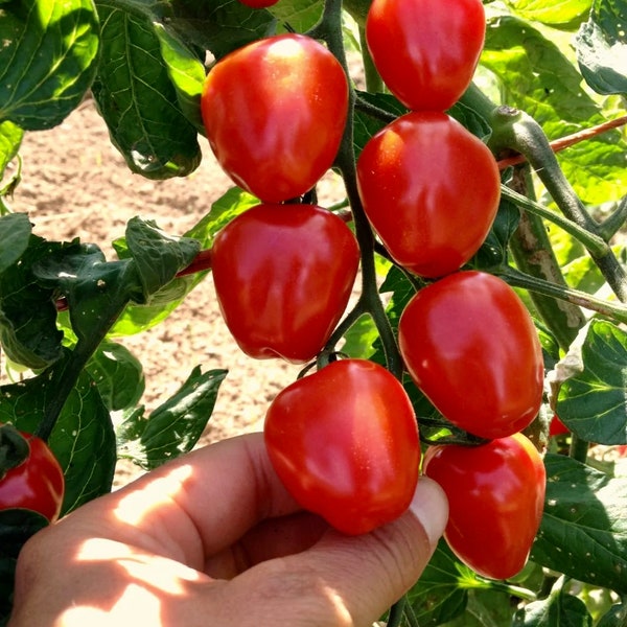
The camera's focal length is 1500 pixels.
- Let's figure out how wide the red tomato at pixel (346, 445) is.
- about 4.2 cm
